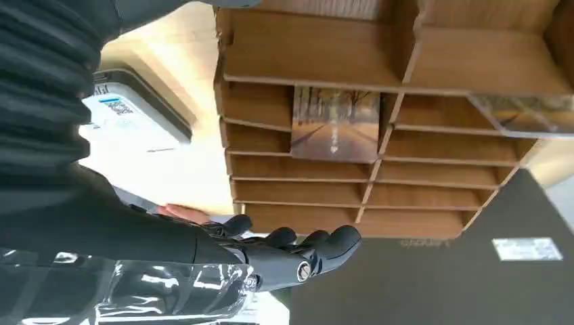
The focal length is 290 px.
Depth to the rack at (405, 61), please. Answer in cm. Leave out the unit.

15.5

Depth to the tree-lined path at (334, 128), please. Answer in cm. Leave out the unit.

18.0

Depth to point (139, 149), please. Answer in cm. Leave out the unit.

35.3

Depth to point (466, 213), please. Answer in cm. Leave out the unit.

25.1

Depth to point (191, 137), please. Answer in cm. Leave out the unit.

37.6

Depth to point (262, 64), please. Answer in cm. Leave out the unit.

16.1

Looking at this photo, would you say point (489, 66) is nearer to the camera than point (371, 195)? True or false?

true

